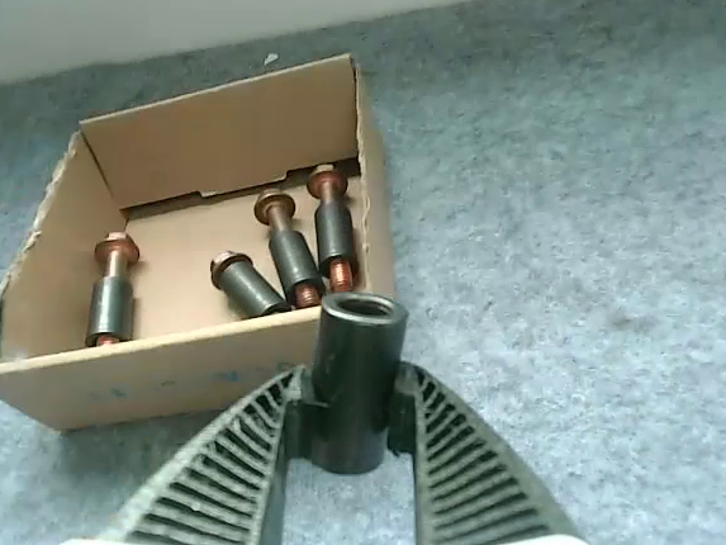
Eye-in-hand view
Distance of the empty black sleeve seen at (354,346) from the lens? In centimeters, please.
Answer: 11.0 centimeters
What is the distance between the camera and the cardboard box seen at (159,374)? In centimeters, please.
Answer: 21.4 centimeters
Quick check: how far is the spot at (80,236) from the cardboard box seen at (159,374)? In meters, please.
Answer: 0.115 meters
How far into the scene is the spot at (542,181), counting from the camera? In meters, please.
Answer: 0.269 meters
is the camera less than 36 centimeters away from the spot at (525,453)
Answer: Yes
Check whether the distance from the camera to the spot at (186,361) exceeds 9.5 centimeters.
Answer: Yes
